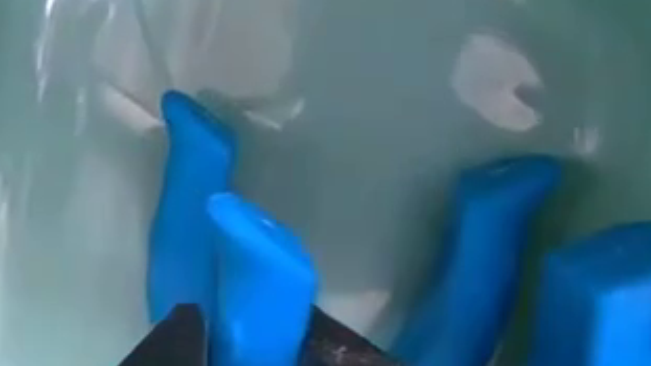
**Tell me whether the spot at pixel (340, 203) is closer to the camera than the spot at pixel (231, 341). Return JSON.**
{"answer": false}

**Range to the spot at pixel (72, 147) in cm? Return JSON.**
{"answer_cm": 13.6}

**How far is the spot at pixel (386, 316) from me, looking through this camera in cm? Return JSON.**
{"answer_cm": 13.8}

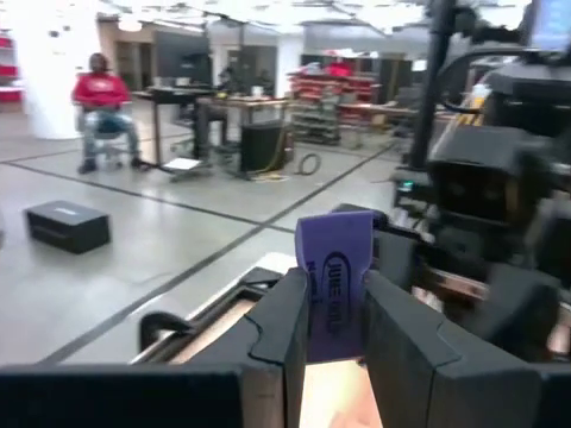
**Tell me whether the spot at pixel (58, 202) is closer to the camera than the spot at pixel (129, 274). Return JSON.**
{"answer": false}

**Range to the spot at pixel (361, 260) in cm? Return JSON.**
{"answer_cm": 10.5}

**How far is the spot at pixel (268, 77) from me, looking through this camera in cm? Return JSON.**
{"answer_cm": 503.3}

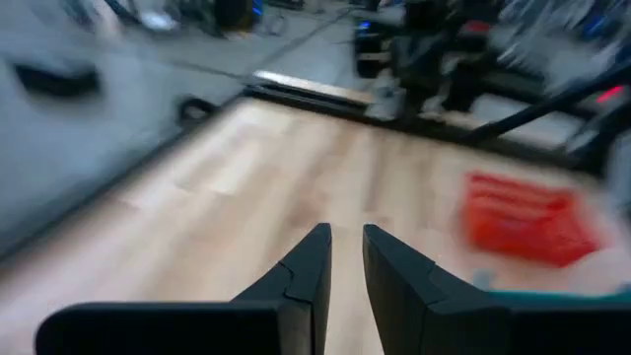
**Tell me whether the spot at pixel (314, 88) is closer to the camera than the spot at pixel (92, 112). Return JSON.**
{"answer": true}

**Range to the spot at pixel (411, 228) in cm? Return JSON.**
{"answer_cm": 43.7}

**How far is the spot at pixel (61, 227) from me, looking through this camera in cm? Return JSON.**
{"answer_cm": 36.2}

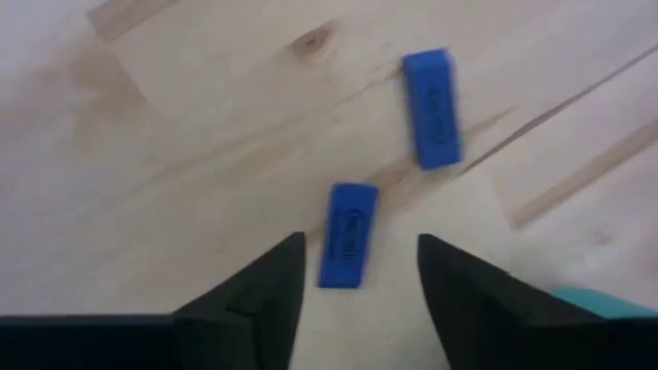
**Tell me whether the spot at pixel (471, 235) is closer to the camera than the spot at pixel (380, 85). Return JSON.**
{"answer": false}

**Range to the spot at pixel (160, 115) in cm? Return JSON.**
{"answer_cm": 13.0}

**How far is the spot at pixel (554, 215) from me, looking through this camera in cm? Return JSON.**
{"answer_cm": 17.2}

